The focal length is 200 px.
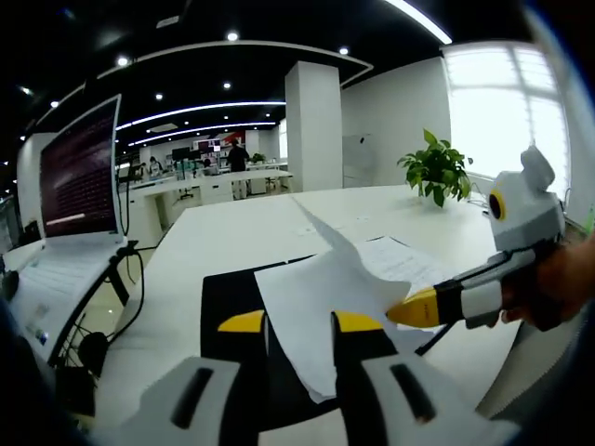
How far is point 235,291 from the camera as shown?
33.1cm

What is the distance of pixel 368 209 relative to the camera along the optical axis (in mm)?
798

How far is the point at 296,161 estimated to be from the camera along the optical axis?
2970mm

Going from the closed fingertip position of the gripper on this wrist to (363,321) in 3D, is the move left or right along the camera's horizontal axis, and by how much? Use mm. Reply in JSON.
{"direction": "right", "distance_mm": 30}

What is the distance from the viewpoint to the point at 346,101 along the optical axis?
11.771ft

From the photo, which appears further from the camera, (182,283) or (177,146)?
(177,146)

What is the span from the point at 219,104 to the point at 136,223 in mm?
3725

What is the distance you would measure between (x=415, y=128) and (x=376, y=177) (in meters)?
1.162

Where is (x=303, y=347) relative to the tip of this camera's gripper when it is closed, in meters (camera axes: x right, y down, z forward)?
(0.001, 0.102, 0.099)

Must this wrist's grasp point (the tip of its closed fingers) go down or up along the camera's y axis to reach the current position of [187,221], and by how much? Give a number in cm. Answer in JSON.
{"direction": "up", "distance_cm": 6.4}

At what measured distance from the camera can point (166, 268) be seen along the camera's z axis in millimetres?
398

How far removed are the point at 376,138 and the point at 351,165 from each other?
0.747m

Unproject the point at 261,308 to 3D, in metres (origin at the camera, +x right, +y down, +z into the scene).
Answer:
(-0.061, 0.138, 0.289)

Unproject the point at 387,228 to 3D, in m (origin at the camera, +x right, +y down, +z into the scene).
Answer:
(0.283, 0.017, 0.593)

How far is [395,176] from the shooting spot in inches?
110.88

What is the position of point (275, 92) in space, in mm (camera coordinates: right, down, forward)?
(-630, -3377, 4240)

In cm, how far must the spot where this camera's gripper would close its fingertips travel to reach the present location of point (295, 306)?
19.3

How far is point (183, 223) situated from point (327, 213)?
60.2cm

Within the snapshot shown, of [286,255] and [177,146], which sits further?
[177,146]

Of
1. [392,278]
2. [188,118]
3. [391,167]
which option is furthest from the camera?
[188,118]

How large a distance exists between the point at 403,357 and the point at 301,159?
2.931 meters

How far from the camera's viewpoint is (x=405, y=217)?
0.680 m

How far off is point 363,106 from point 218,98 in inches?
143.94

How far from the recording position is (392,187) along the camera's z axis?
1.346 metres

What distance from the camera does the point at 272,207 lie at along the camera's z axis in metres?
0.878

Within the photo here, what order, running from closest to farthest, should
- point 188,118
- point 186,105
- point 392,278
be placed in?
point 392,278
point 186,105
point 188,118
